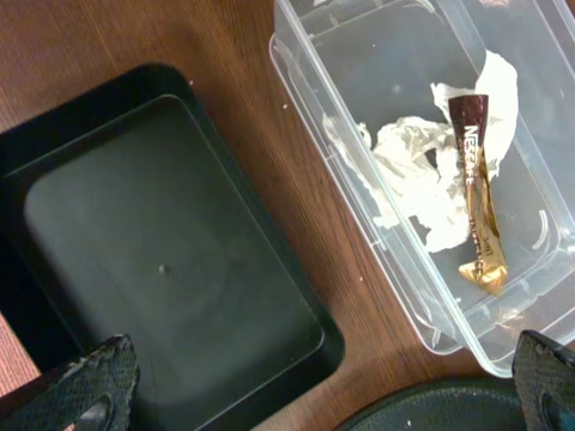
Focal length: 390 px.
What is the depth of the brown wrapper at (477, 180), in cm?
33.7
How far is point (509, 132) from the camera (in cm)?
34.5
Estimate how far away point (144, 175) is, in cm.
31.5
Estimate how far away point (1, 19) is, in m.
0.304
